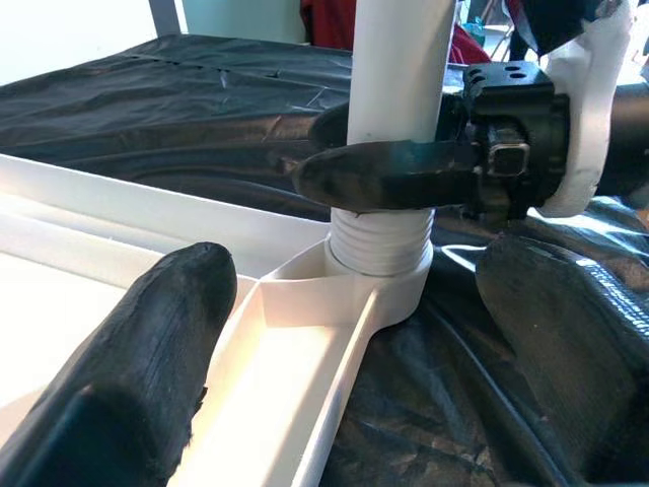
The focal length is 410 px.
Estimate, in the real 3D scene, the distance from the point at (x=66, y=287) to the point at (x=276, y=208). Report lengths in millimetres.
129 millimeters or so.

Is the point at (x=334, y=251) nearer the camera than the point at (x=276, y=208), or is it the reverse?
Looks like the point at (x=334, y=251).

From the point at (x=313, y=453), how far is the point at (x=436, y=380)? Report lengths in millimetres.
I'd say 73 millimeters.

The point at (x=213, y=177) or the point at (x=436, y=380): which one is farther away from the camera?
That's the point at (x=213, y=177).

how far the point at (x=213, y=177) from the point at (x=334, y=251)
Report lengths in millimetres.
Best guess: 157 millimeters.

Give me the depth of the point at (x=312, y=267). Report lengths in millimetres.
Its depth is about 203 millimeters.

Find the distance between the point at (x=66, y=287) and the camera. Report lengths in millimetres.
It's roughly 221 millimeters from the lens.

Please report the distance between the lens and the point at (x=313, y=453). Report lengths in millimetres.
130 millimeters from the camera.

